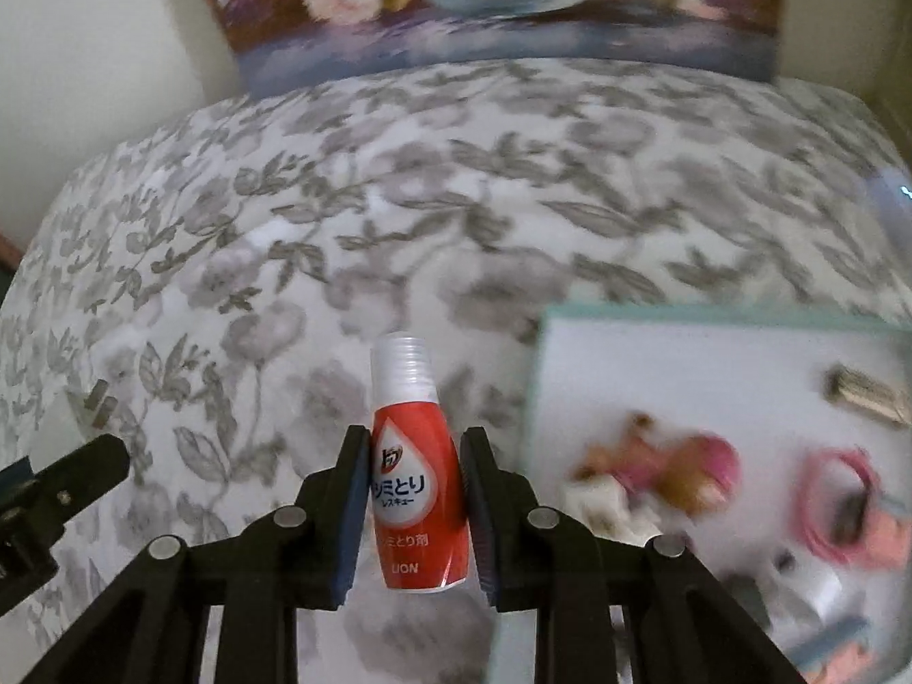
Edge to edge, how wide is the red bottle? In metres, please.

approx. 0.023 m

